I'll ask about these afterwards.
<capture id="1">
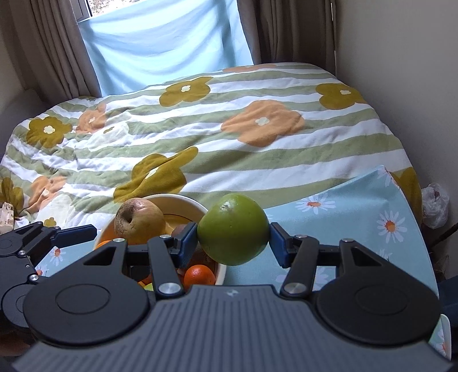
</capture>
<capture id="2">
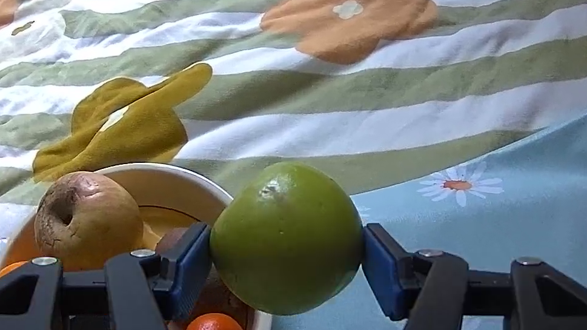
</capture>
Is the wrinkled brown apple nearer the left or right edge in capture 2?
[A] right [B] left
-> B
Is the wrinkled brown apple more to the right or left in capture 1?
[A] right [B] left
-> B
